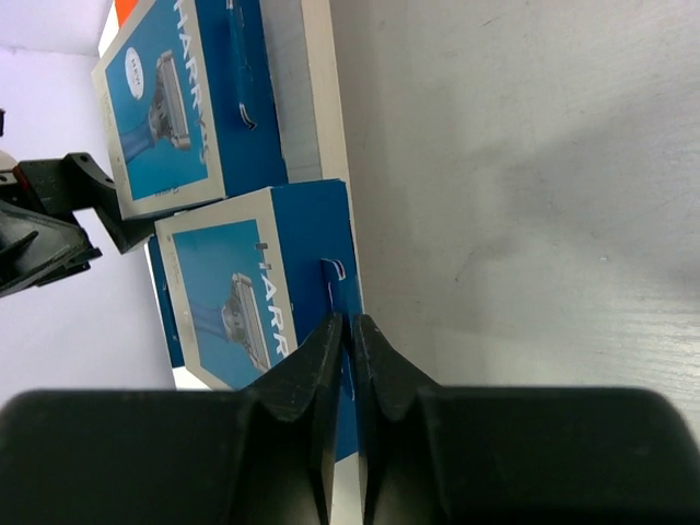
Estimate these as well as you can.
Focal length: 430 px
<question>How far ahead, along the approach direction, is the light blue-and-white cardboard razor box @ [183, 84] from the gripper fingers (millimeters)? Format: JSON</question>
<answer>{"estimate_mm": 114}</answer>
<question>Give the horizontal offset in the image from the fingertips to the blue box @ [246, 257]. (in millimeters) Format: JSON Positive means right.</question>
<answer>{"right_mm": -40}</answer>
<question>How much farther forward along the approach axis is the blue box @ [246, 257] than the fingertips (millimeters)? Format: JSON</question>
<answer>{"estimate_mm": 36}</answer>
